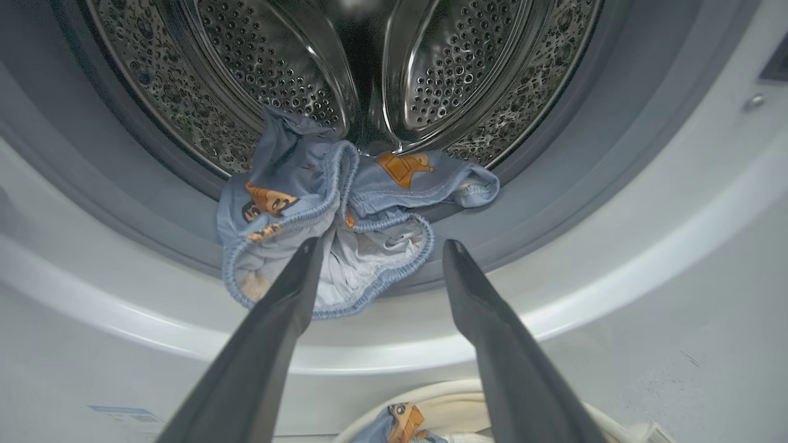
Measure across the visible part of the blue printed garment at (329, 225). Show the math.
True size ≈ 15.3 cm
Edge pixels: (220, 197), (430, 252)
Size in pixels = √((430 - 220)² + (252 - 197)²) = 217 px
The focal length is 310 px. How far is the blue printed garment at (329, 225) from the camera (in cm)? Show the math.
Distance from the camera = focal length · true size / size in pixels = 310 · 15.3 / 217 = 21.9 cm
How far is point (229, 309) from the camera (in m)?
0.228
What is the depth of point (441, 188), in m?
0.229
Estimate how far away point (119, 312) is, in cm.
21.0
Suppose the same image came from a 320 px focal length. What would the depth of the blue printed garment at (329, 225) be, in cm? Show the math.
Distance from the camera = focal length · true size / size in pixels = 320 · 15.3 / 217 = 22.6 cm
